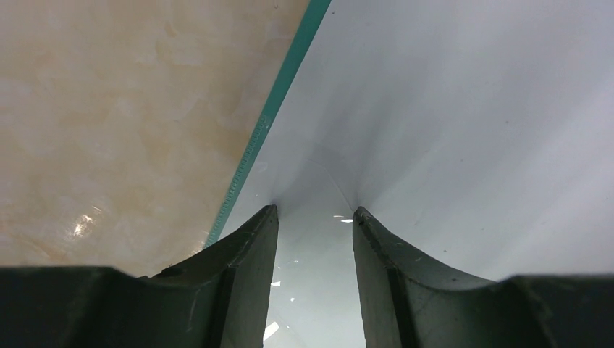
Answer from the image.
distance camera to the spot at pixel (239, 186)	0.147 m
distance camera to the spot at pixel (85, 19)	0.119 m
distance camera to the spot at pixel (321, 109)	0.134 m
distance camera to the spot at pixel (442, 292)	0.043 m
distance camera to the spot at pixel (533, 42)	0.124 m
distance camera to the spot at pixel (115, 335)	0.035 m
